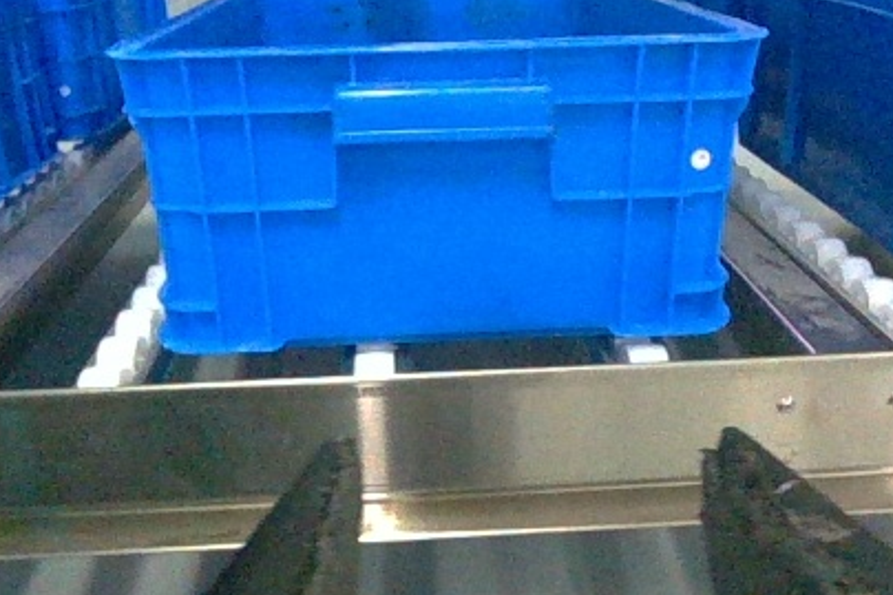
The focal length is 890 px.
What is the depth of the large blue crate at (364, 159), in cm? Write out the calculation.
Actual size ≈ 29.0 cm
Edge pixels: (149, 168), (732, 145)
Apparent size = √((732 − 149)² + (168 − 145)²) = 583 px
Depth = focal length × actual size ÷ apparent size = 890 × 29.0 ÷ 583 = 44.3 cm
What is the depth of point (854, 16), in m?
0.619
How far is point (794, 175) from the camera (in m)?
0.758
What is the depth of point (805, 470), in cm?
45.6
